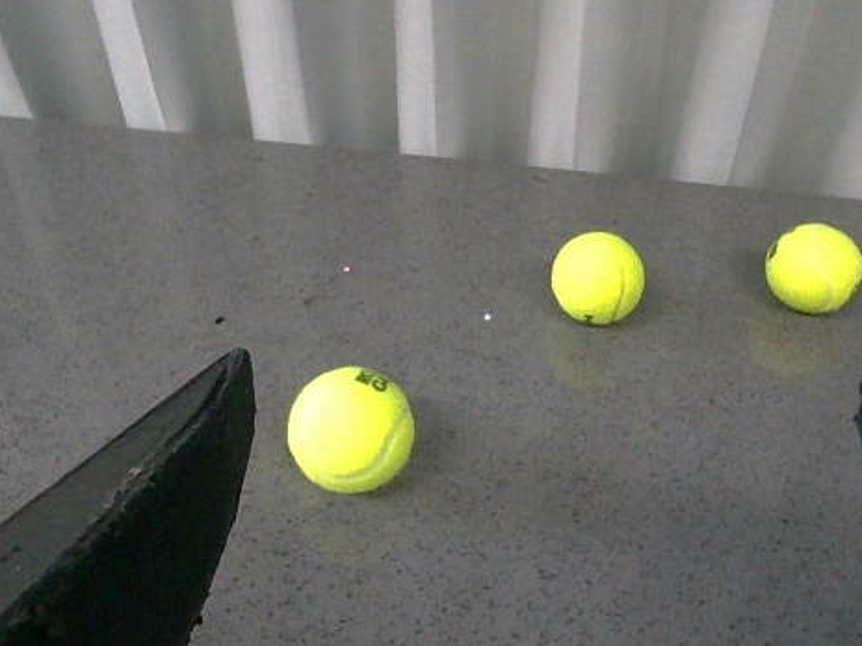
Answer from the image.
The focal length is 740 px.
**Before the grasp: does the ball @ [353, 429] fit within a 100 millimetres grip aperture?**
yes

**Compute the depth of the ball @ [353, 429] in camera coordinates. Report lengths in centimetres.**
37.6

